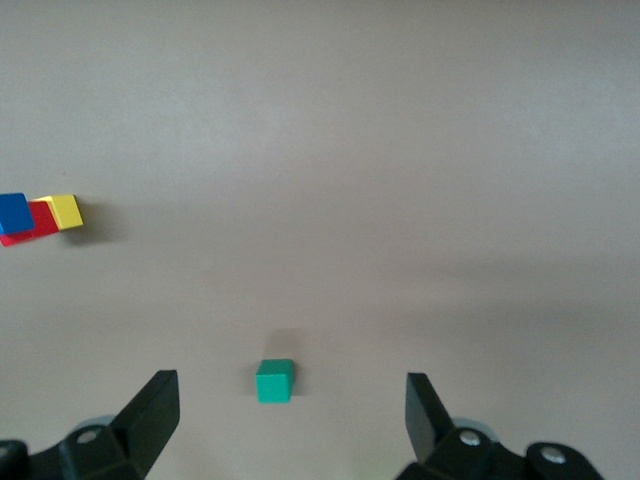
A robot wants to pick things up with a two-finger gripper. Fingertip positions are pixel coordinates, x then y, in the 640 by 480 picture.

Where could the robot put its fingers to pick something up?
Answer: [[256, 364], [295, 391]]

